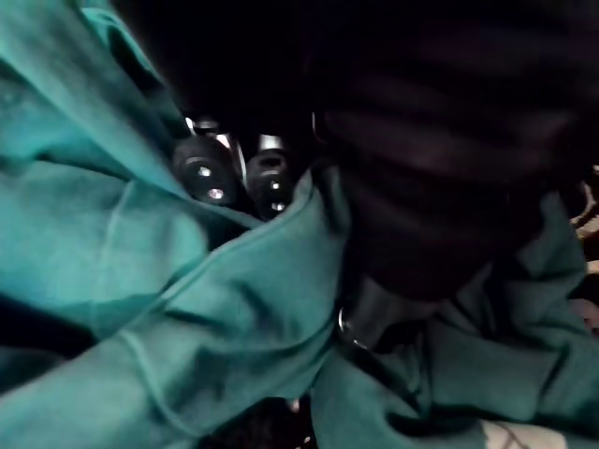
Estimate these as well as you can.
How much distance separates the camera from pixel (113, 28)? (Unit: mm) Roughly is fine. Just the number.
=> 79
distance camera the clothes at (140, 282)
(Unit: mm) Roughly is fine. Just the number.
=> 69
By how much does the camera's distance to pixel (489, 348) exceed its distance to pixel (156, 257)? (Unit: mm) Roughly is fine. Just the number.
=> 21
How much distance separates the camera from pixel (105, 177)? (Unit: mm) Roughly is fine. Just the number.
=> 76
please estimate depth for pixel (58, 137)
(Unit: mm) Roughly is fine. Just the number.
=> 75
Guess how far pixel (134, 412) is from the lens. (Unit: mm) Roughly is fine. Just the number.
=> 61
What is the direct line distance between pixel (134, 412) and the clothes at (140, 282)? (Unit: mm) Roughly is fine. Just the number.
=> 28
the depth at pixel (353, 407)? (Unit: mm) Roughly is fine. Just the number.
=> 79
